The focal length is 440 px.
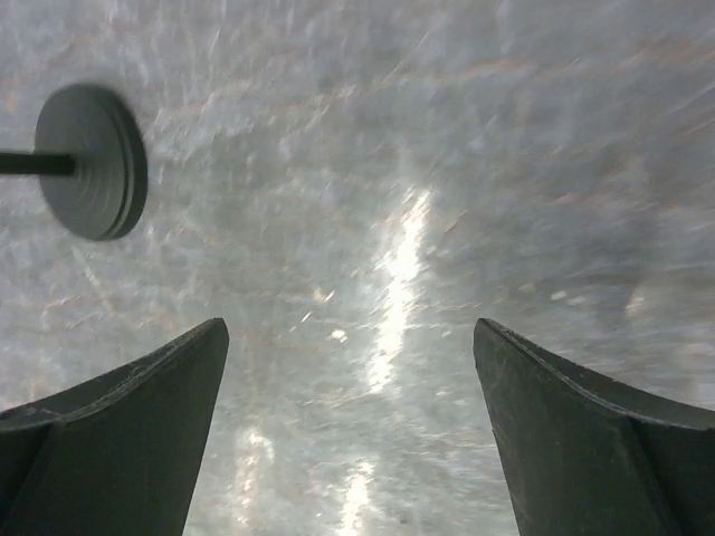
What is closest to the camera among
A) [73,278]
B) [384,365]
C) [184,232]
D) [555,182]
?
[555,182]

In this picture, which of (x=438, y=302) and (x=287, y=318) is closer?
(x=438, y=302)

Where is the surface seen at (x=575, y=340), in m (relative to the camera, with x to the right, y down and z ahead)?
(0.097, 0.031, 0.191)

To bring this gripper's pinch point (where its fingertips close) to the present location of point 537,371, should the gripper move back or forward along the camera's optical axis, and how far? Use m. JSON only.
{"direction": "back", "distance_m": 0.051}

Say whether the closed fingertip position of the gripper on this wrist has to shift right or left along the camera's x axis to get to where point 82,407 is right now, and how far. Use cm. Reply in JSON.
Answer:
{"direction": "left", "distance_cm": 4.7}

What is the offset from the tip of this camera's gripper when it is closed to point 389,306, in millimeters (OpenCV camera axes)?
(20, -1, 82)

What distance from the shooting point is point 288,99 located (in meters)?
0.237

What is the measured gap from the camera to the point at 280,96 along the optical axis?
9.41 inches

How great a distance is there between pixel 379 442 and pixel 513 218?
14.5cm

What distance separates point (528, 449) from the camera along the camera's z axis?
104 mm

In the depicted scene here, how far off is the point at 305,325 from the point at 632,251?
170mm

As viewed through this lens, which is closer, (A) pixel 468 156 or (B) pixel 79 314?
(A) pixel 468 156

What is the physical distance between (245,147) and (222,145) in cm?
1.7

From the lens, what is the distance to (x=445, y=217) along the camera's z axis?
8.22 inches

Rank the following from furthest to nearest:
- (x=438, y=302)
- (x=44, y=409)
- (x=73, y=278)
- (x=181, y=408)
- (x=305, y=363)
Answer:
(x=73, y=278) → (x=305, y=363) → (x=438, y=302) → (x=181, y=408) → (x=44, y=409)

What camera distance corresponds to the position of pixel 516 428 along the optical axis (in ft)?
0.364

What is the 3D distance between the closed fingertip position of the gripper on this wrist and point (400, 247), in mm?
84

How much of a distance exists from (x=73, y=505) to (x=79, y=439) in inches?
0.40

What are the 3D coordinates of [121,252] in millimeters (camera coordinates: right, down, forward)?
(-177, -12, 328)

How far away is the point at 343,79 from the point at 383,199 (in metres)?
0.064

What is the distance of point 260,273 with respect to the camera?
26.8cm

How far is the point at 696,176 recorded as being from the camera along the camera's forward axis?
16.2cm

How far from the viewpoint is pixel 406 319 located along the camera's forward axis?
0.749 feet

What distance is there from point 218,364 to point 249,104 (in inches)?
6.55

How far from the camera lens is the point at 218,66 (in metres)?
0.255

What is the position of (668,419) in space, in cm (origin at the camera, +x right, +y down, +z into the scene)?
(4.8, 2.3, 6.6)

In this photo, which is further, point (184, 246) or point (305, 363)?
point (184, 246)
